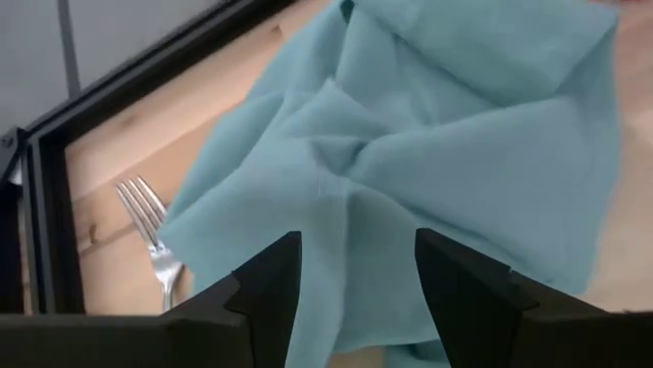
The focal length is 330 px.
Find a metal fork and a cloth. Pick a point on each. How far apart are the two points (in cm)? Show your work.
Metal fork: pixel (139, 198), depth ≈ 23.9 cm
Cloth: pixel (424, 118), depth ≈ 16.2 cm
Gap in the image plane ≈ 19.0 cm
Depth gap = 23.9 - 16.2 = 7.7 cm
Straight-line distance = √(gap in the image plane² + depth gap²) = √(19.0² + 7.7²) = 20.5 cm
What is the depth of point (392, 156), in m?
0.132
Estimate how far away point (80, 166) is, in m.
0.272
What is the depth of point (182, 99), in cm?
25.6
